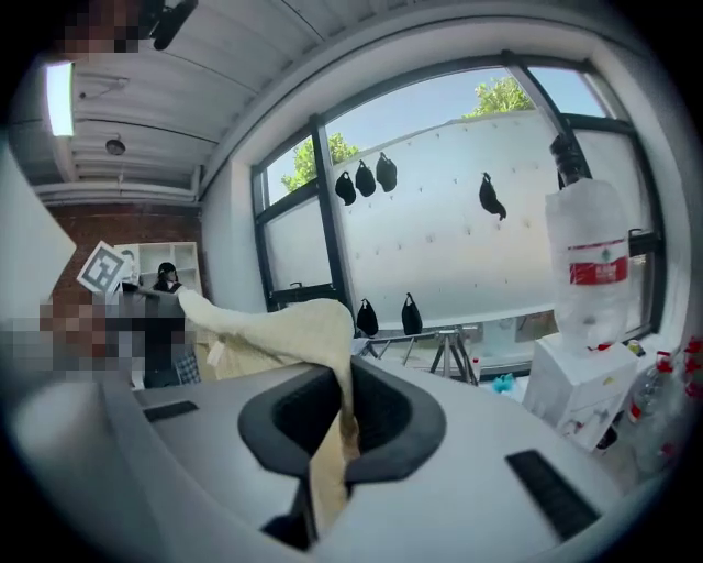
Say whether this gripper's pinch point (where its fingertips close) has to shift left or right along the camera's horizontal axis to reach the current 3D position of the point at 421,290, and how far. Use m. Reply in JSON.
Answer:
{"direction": "right", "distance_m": 0.462}

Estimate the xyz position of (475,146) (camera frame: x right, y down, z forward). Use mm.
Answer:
(756, -779, 687)

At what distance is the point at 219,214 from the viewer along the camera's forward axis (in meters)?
1.549

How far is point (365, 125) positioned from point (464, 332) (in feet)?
5.311

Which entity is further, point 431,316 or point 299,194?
point 299,194

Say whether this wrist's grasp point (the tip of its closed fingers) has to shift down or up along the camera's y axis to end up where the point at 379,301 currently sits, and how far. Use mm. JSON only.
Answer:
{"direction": "down", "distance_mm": 112}

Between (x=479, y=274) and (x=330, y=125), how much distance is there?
5.298 feet

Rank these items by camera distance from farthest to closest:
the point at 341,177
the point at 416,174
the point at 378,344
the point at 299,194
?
1. the point at 299,194
2. the point at 341,177
3. the point at 416,174
4. the point at 378,344

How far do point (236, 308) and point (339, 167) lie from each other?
5.335ft

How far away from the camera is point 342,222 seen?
118.5 cm

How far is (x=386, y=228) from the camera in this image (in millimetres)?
1037

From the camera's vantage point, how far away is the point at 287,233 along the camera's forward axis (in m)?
1.444

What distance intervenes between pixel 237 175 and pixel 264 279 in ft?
3.857

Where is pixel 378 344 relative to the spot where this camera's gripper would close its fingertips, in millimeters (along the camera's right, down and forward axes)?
(144, 249, 606)

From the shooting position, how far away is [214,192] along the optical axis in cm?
161.6

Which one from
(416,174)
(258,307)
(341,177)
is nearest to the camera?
(416,174)

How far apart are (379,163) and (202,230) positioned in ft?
8.261

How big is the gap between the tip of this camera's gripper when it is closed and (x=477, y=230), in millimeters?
1043

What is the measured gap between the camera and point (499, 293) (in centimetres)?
75.3

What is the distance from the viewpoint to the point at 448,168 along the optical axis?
0.793 m

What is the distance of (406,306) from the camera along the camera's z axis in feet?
3.302

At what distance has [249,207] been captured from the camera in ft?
5.049

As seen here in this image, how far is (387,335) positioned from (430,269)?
543mm

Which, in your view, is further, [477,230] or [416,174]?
[416,174]

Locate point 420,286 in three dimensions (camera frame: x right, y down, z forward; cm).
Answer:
(44.7, 5.3, 97.9)

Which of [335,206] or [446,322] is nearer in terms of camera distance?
[446,322]

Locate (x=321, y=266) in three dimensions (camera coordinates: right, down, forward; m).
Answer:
(-0.209, -0.088, 1.286)
